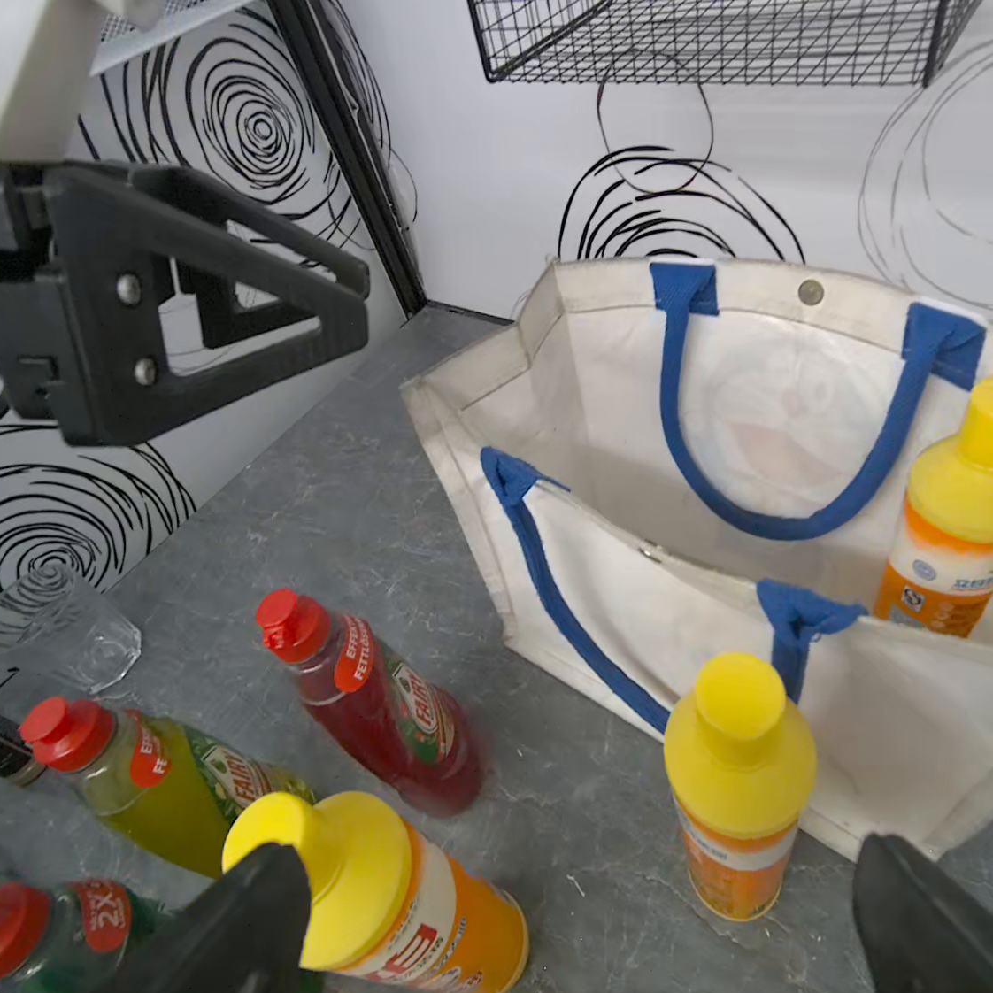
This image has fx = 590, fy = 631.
Query: Starting from the current fingertip position, how should the arm move in the gripper frame to reach the red sticker at (103, 897)? [cm]
Result: left: 21.5 centimeters / down: 17.0 centimeters / forward: 10.5 centimeters
Query: The red squat bottle at (398, 724) sideways from the fingers: how far? [cm]
Result: left: 10.7 centimeters
Query: Looking at the image, how far left or right of the fingertips is the yellow squat bottle at (982, 492)? [cm]
Result: right: 16.6 centimeters
Query: Looking at the gripper, is the shopping bag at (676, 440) off to its left or its right?
Result: right
Query: Looking at this photo, what's the depth of the red squat bottle at (398, 724)? [cm]
Result: 34.3 centimeters
Query: Distance the end effector must still advance to come level with the shopping bag? [cm]
Result: 34.5 centimeters
Query: Tell me the along-axis distance from the gripper's tips to the yellow squat bottle at (982, 492). [cm]
Result: 16.6 centimeters
